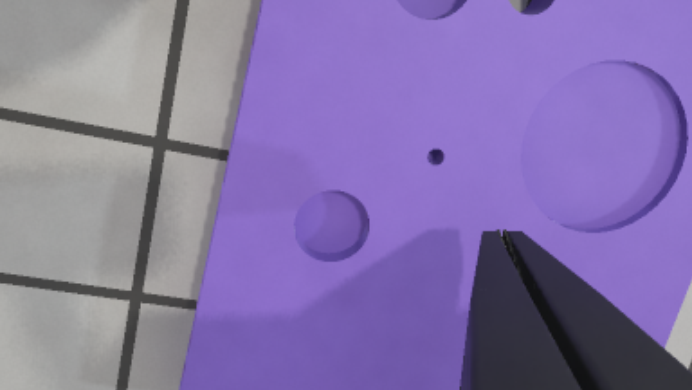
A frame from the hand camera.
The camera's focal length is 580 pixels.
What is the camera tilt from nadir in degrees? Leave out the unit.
19
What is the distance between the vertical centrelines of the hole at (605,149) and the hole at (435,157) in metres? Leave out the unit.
0.046
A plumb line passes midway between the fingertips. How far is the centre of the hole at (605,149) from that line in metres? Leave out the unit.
0.040
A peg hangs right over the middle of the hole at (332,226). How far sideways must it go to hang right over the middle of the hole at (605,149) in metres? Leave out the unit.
0.075
